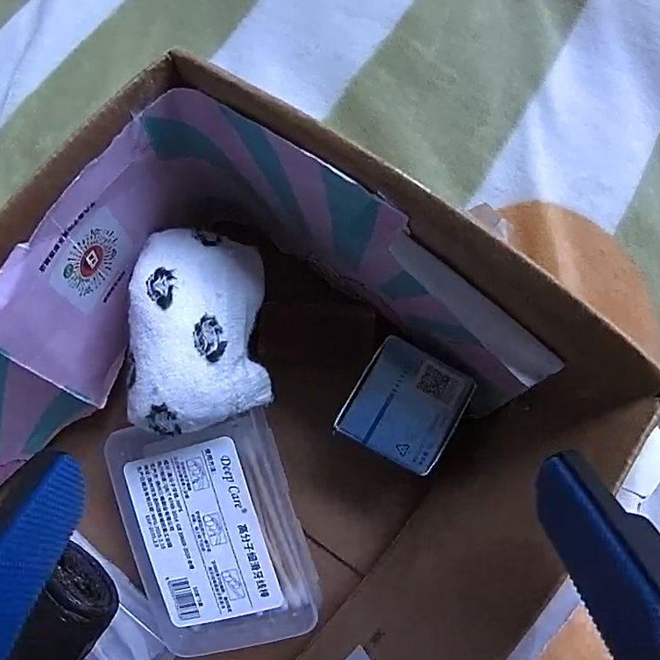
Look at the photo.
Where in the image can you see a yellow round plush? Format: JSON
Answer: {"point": null}
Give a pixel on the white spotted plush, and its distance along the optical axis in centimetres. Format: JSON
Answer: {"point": [197, 337], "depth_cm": 15.4}
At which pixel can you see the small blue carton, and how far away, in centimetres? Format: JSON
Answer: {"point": [408, 407], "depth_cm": 17.0}
